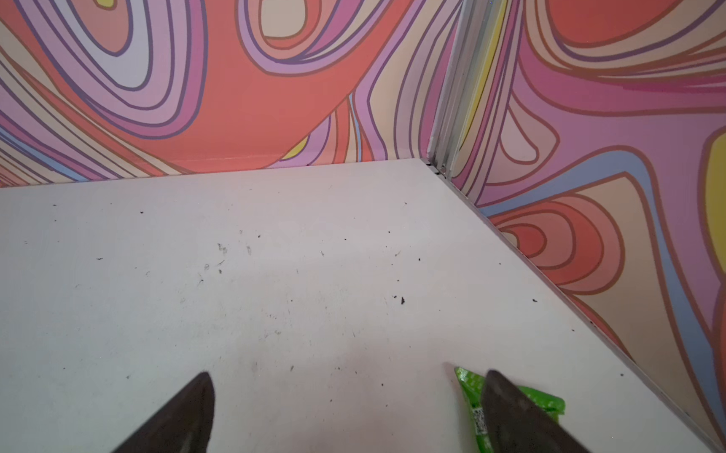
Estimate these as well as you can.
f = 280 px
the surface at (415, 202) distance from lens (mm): 377
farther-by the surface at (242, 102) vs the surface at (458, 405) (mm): 193
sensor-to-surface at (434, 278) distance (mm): 280
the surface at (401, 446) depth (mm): 172
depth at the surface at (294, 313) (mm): 233
